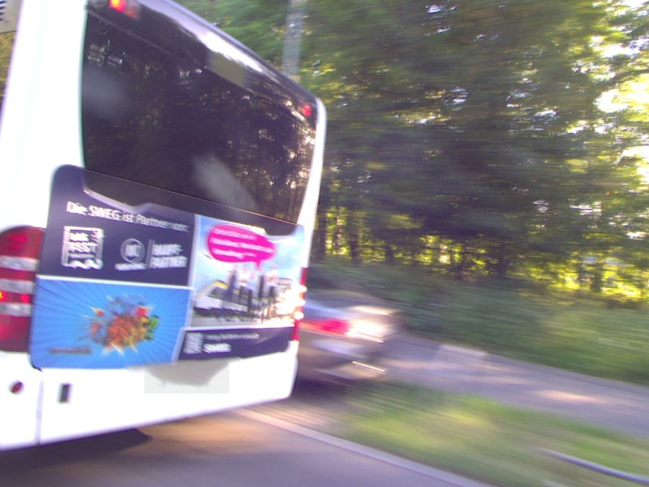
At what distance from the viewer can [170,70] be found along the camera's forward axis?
258cm

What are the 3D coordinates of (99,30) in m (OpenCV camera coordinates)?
(-0.95, -0.87, 2.45)

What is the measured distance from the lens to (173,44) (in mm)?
2553

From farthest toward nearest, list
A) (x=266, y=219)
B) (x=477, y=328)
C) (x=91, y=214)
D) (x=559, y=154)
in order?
1. (x=477, y=328)
2. (x=559, y=154)
3. (x=266, y=219)
4. (x=91, y=214)

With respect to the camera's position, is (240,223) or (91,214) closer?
(91,214)

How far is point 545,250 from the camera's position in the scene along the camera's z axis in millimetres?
10584

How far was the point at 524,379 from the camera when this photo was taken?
7658 mm

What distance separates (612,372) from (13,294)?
8.37m

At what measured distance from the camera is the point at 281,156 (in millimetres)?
3360

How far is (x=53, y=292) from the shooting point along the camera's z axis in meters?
2.39

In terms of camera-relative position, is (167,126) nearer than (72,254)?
No

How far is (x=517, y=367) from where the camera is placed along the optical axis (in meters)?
8.43

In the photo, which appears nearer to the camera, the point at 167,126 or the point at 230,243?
the point at 167,126

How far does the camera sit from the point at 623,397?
284 inches

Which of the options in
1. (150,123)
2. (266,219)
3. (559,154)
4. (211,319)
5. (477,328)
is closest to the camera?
(150,123)

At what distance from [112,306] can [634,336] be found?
8650 mm

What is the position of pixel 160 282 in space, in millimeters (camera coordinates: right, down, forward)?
(-759, 176, 2635)

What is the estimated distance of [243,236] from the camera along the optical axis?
10.2ft

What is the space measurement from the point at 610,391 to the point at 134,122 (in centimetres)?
733

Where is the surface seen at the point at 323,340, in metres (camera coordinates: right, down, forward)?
(0.00, 0.67, 3.99)

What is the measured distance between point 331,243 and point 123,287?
1784 millimetres

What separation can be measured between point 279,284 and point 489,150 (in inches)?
271

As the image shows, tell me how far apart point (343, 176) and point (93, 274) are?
78.6 inches
